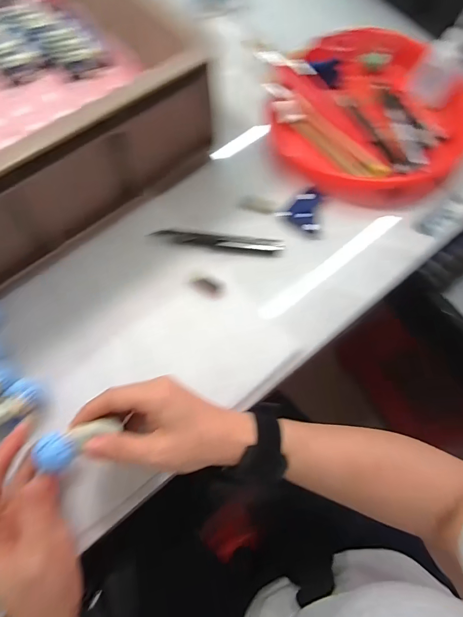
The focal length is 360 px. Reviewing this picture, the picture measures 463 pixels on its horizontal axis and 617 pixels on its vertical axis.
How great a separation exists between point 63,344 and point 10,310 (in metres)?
0.06

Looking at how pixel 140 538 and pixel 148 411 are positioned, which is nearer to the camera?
pixel 148 411

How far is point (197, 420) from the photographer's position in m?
0.27

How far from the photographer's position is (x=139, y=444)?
268 millimetres

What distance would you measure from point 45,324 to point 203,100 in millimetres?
274

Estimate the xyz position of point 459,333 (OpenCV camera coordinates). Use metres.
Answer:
(0.328, 0.035, 0.523)

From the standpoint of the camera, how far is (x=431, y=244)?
39.8 cm

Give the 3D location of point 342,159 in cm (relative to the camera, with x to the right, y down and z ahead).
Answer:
(13.2, -17.7, 43.3)

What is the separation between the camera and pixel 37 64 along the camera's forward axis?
472 mm

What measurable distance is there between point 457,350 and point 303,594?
0.38 metres

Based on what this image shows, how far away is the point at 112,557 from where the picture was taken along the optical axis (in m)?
0.61

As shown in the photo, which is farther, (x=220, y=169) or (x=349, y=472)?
(x=220, y=169)

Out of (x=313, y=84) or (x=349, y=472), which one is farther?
(x=313, y=84)

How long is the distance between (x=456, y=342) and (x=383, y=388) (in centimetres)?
13.7

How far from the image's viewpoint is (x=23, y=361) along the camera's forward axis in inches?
13.05

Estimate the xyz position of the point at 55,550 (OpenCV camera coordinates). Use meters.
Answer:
(-0.123, 0.169, 0.255)

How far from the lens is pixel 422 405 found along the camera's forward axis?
0.57m

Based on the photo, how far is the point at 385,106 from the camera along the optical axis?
1.510 ft

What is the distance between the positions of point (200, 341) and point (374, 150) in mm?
304

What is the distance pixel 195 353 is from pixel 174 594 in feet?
1.70

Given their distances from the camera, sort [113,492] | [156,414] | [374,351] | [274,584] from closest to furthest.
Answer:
[156,414] < [113,492] < [274,584] < [374,351]

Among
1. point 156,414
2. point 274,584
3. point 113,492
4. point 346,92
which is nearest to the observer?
point 156,414

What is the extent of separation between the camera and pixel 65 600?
0.26 meters
